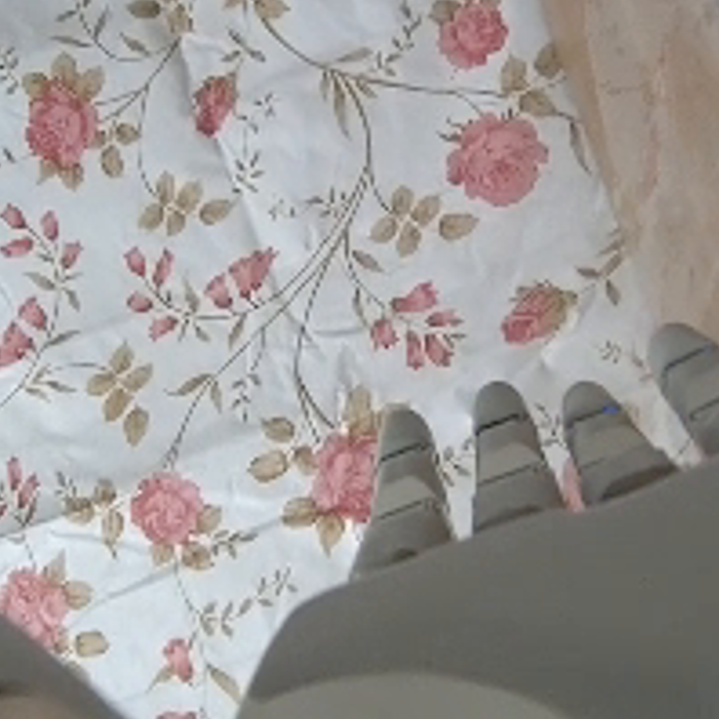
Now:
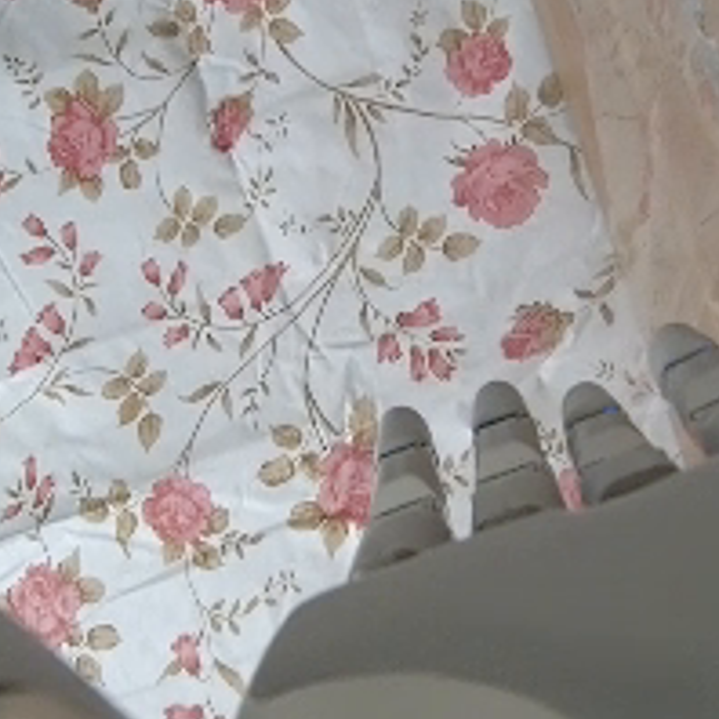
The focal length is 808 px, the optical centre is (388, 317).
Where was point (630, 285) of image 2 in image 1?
[636, 261]
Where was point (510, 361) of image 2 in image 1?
[511, 345]
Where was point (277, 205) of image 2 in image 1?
[265, 188]
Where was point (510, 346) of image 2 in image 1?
[511, 329]
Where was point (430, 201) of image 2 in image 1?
[424, 180]
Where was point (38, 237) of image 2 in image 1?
[17, 229]
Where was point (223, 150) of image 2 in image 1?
[208, 133]
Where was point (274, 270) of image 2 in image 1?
[263, 256]
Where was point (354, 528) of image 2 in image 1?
[351, 524]
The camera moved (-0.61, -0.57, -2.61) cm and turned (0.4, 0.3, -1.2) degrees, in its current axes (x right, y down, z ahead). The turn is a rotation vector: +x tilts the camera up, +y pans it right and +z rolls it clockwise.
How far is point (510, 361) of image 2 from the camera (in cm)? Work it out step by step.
In image 1: (511, 345)
Lens distortion: small
With the camera's turn undone = (511, 345) rotated by (-0.4, -0.3, 1.2) degrees = (506, 353)
Parallax in y = 353 - 361 = -8 px, too small to triangulate
Depth by eye: about 54.8 cm
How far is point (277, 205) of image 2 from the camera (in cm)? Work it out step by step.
In image 1: (265, 188)
Lens distortion: small, but non-square pixels can throw off triangulation
Depth by eye: about 61.6 cm
